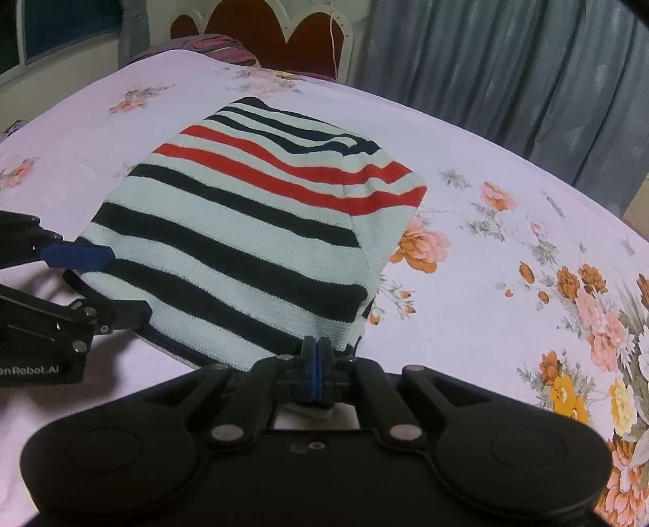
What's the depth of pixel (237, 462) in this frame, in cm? 4.8 centimetres, roughly.
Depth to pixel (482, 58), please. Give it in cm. About 93.5 centimetres from the camera.
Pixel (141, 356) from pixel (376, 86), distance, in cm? Around 155.3 centimetres.
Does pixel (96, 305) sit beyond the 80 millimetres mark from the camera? Yes.
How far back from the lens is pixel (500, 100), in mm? About 1014 millimetres.
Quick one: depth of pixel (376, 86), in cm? It's roughly 127.0 centimetres from the lens.
